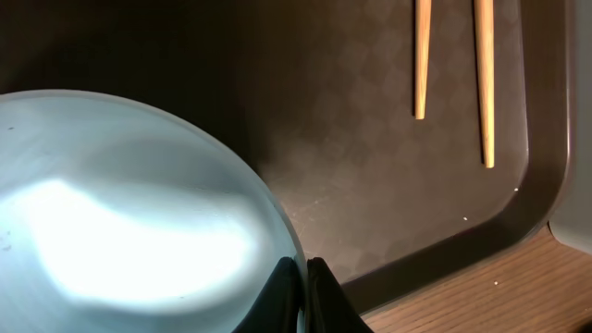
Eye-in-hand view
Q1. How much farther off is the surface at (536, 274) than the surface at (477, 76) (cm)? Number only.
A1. 5.0

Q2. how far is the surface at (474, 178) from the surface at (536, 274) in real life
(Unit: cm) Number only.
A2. 9.8

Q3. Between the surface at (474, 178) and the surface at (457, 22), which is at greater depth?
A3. surface at (474, 178)

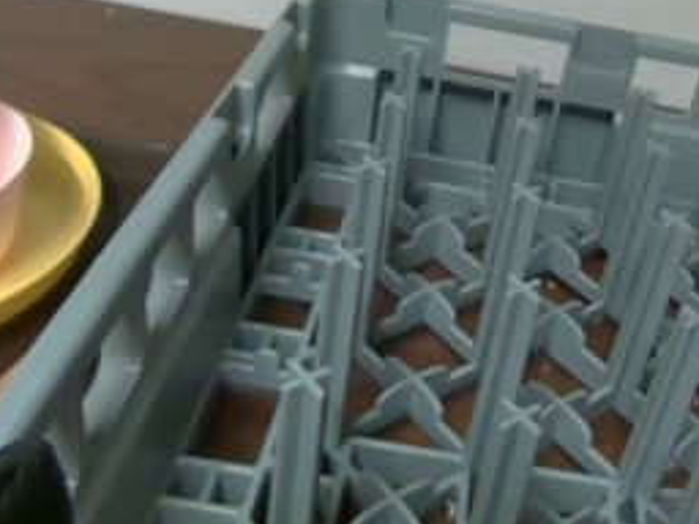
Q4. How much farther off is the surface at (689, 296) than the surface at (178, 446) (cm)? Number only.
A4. 9.3

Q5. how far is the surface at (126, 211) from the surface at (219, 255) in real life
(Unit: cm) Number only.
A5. 12.1

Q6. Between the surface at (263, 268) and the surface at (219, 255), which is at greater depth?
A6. surface at (263, 268)

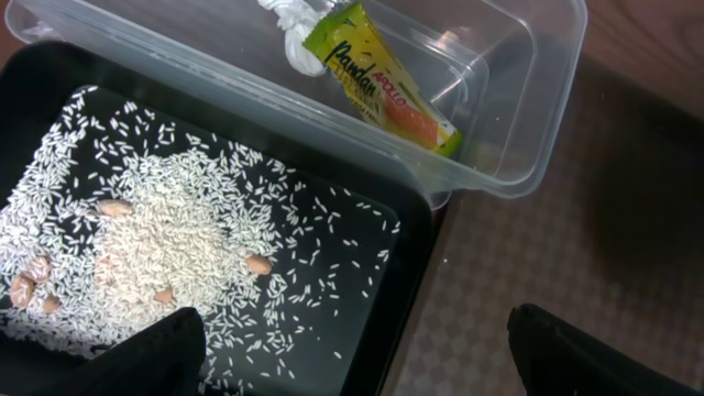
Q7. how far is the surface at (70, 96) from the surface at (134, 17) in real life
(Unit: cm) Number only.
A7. 7.2

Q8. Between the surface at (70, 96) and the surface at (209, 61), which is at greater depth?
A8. surface at (70, 96)

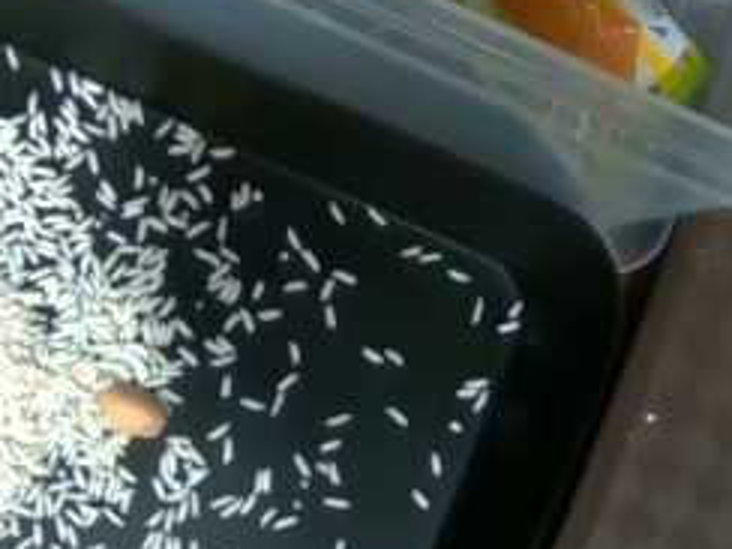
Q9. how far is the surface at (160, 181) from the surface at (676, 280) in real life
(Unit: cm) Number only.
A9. 14.6

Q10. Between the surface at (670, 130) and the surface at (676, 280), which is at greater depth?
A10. surface at (676, 280)

